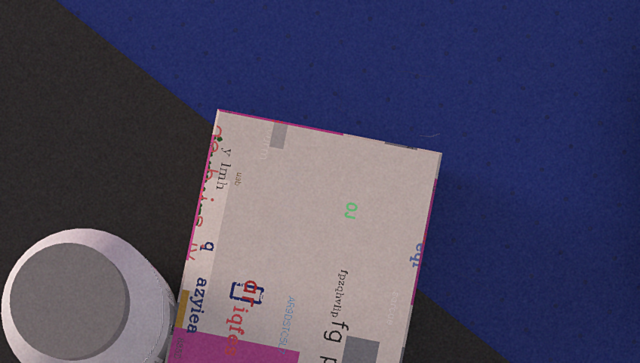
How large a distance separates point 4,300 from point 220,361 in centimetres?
7.2

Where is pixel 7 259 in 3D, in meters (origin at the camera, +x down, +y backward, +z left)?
(0.024, -0.605, 0.096)

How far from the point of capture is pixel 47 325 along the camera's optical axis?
506 mm

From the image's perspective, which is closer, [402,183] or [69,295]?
[69,295]

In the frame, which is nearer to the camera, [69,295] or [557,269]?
[69,295]

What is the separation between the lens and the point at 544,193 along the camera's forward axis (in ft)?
1.994

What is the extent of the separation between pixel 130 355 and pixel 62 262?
0.121 feet

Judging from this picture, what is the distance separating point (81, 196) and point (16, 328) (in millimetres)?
89

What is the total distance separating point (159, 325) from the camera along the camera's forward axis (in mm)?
536

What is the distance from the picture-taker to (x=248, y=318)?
1.883 feet

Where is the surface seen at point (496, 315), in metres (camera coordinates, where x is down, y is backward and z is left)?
(0.041, -0.603, -0.055)

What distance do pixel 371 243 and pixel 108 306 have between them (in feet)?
0.329

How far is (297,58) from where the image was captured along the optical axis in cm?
61.4

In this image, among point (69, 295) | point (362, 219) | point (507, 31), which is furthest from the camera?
point (507, 31)

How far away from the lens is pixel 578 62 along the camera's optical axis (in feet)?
2.012

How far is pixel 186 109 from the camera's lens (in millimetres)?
611

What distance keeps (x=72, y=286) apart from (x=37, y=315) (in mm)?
12

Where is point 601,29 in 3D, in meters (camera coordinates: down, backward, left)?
(-0.048, -0.615, -0.089)

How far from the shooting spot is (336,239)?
57.7cm

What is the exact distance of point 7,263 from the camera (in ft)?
1.983

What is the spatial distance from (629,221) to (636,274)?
0.054 feet

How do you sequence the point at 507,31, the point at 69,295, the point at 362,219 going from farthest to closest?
1. the point at 507,31
2. the point at 362,219
3. the point at 69,295
